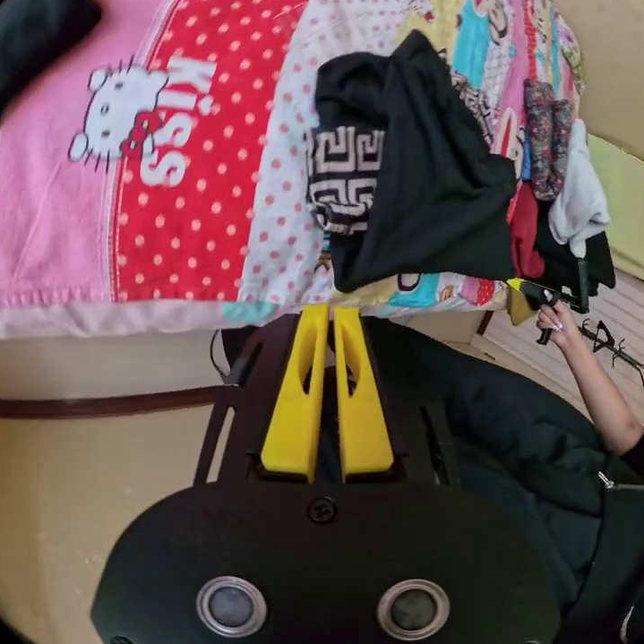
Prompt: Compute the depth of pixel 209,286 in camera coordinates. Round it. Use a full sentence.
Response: Pixel 209,286 has a depth from the camera of 0.20 meters.

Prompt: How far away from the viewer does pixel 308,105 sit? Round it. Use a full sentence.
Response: The photo places pixel 308,105 at a depth of 0.16 meters.

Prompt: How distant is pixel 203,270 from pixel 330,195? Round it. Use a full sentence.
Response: In the real scene, pixel 330,195 and pixel 203,270 are separated by 0.12 meters, point to point.

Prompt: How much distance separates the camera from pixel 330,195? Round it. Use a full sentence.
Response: In camera coordinates, pixel 330,195 has a depth of 0.20 meters.

